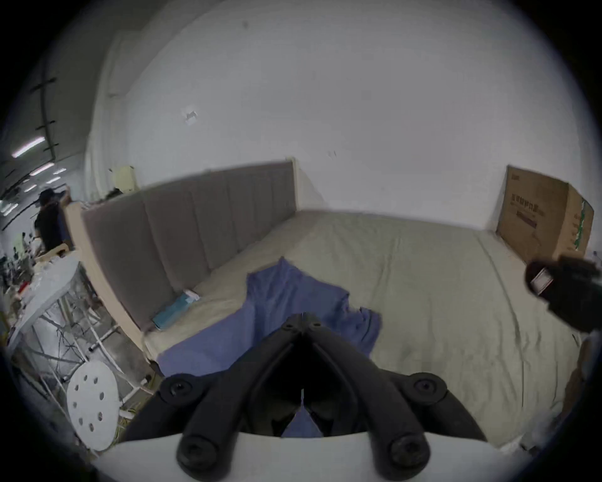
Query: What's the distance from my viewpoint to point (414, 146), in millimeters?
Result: It's about 816 millimeters away.
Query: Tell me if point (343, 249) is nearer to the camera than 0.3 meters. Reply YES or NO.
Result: NO.
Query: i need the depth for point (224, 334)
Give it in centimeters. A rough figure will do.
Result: About 35 centimeters.
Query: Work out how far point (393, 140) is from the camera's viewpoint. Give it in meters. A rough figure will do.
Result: 0.85 meters from the camera.
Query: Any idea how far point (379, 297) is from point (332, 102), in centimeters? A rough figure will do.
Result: Best guess: 111 centimeters.
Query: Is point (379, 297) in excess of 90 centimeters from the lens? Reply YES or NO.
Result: NO.
